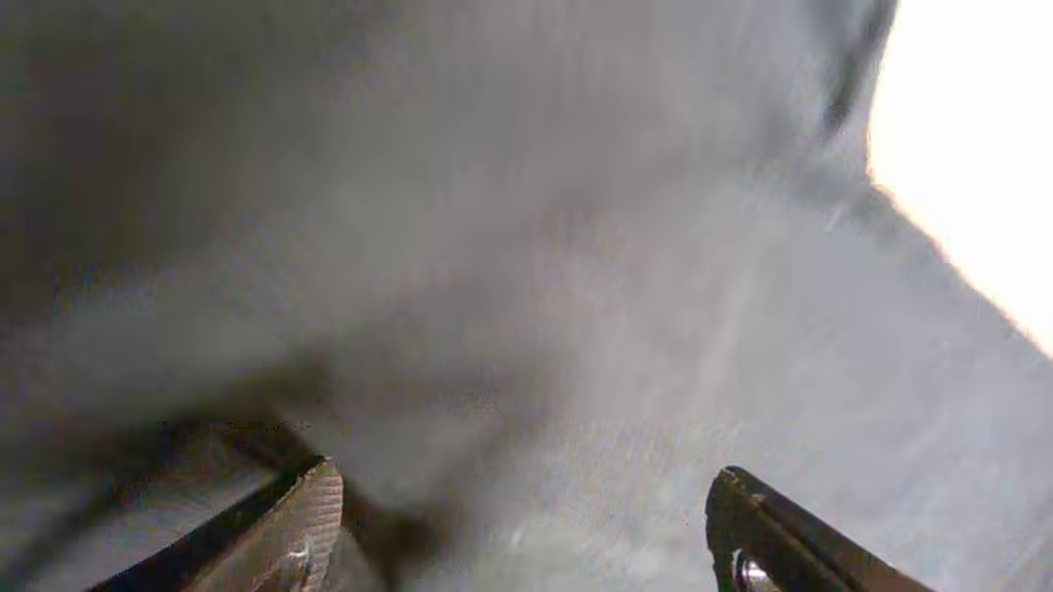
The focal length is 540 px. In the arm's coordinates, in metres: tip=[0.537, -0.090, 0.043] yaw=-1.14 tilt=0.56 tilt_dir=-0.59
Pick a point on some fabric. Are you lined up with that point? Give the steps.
Fabric: pixel (496, 231)
Where the gripper would land: (441, 405)
Error right in the image: about 0.014 m
Error up in the image: about 0.043 m
Image right, in the arm's axes = (cos(yaw), sin(yaw)) = (cos(-1.14), sin(-1.14)) = (0.418, -0.909)
Image up, in the arm's axes = (-sin(yaw), cos(yaw)) = (0.909, 0.418)
Move = error right * image right + error up * image up = 0.014 * (0.418, -0.909) + 0.043 * (0.909, 0.418) = (0.045, 0.005) m
New position = tip + move = (0.537, -0.090) + (0.045, 0.005) = (0.582, -0.085) m
Length of the move = sqrt(0.045^2 + 0.005^2) = 0.045 m
Lined up (within 0.02 m)? 0.045 >= 0.02, so no
